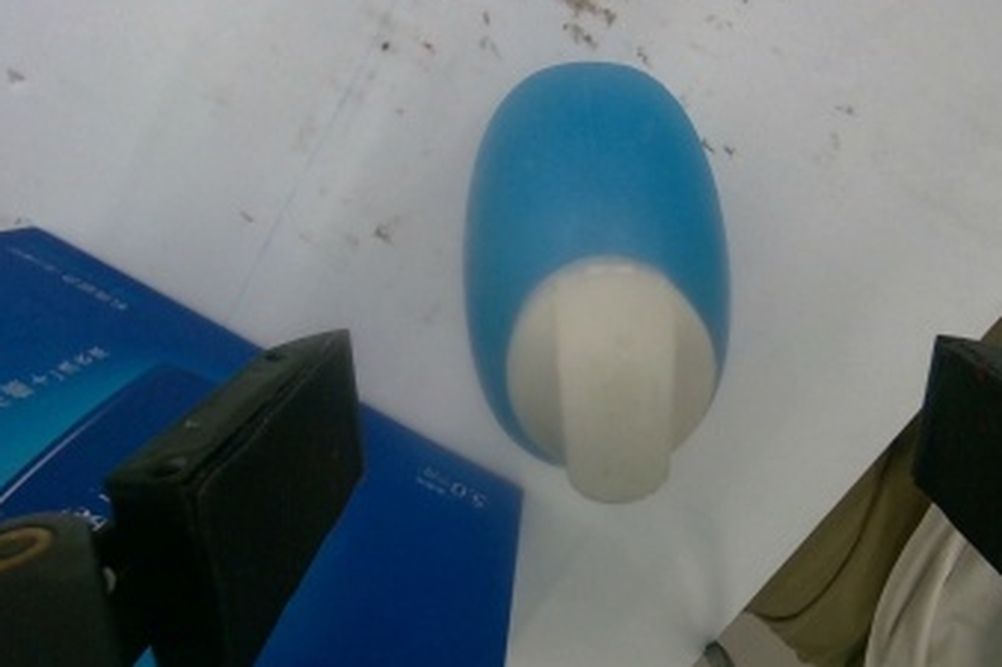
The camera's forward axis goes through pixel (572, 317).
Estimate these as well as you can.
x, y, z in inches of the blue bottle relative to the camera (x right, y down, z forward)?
0.2, -0.3, 4.0
